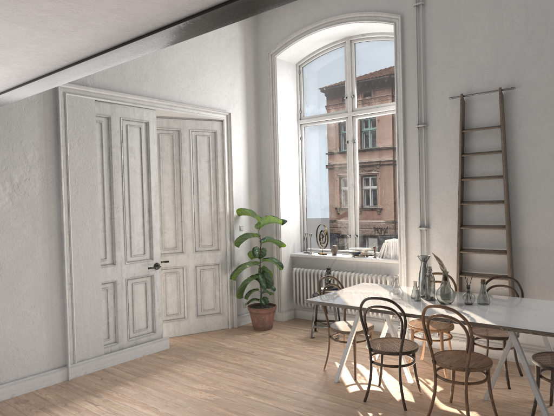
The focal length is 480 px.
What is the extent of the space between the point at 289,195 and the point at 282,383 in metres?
3.07

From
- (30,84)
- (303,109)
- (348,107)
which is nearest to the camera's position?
(30,84)

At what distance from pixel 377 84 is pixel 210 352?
13.1ft

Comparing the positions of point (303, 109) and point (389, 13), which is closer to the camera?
point (389, 13)

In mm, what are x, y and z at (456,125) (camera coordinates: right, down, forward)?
(1948, -941, 5210)

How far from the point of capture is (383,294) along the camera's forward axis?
461 centimetres

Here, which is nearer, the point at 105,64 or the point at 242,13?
the point at 242,13

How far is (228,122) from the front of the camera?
21.3ft

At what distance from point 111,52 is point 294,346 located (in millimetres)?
4186

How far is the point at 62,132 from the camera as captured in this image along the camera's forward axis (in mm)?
4735

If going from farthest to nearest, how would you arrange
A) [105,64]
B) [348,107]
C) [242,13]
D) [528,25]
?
[348,107], [528,25], [105,64], [242,13]

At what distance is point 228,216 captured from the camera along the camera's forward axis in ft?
21.4

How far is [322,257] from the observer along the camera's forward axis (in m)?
6.62

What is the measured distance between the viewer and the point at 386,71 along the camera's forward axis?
6.25 meters

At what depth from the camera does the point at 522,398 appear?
4011 millimetres

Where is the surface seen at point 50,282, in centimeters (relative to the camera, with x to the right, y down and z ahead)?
(-219, 68, 463)

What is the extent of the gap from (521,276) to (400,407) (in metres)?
1.97

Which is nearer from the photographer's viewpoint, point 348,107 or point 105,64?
point 105,64

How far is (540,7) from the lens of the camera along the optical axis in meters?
4.66

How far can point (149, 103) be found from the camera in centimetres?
553

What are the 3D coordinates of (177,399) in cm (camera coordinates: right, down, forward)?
(-87, 164, 420)

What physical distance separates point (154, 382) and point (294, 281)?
2701 millimetres

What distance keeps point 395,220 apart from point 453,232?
3.48ft
